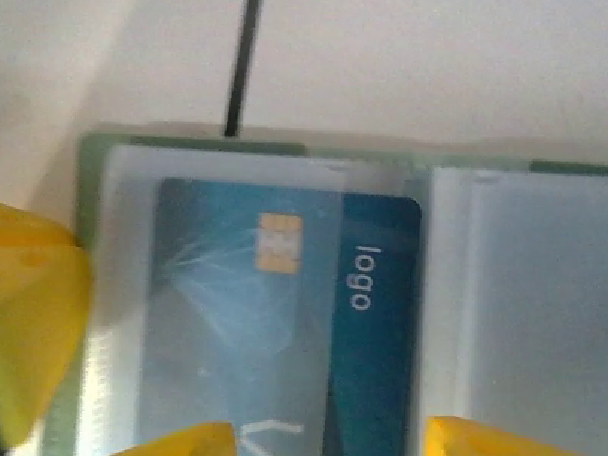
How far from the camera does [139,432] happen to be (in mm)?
124

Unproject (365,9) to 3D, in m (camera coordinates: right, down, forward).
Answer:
(0.012, -0.044, 0.118)

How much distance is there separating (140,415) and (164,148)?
5.7 centimetres

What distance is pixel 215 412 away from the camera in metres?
0.117

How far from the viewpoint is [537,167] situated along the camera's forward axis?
0.106m

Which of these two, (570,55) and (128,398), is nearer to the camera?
(570,55)

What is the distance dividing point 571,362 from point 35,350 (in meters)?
0.095

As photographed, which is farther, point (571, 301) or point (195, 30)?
point (195, 30)

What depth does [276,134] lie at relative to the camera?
0.125m

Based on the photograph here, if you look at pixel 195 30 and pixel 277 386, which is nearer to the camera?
pixel 277 386

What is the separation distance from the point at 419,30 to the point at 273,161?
0.125ft

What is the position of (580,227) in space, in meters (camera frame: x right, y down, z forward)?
(0.044, 0.000, 0.093)

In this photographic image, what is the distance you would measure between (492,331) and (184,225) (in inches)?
2.48

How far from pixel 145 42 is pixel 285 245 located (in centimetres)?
6.3

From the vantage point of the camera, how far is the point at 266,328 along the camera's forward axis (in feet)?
0.370

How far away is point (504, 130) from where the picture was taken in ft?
0.354

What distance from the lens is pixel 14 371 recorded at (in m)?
0.106

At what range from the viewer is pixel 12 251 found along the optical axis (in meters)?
0.121

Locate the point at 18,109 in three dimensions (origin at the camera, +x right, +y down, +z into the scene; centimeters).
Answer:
(-7.3, -3.0, 15.2)

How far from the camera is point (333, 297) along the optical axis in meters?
0.107
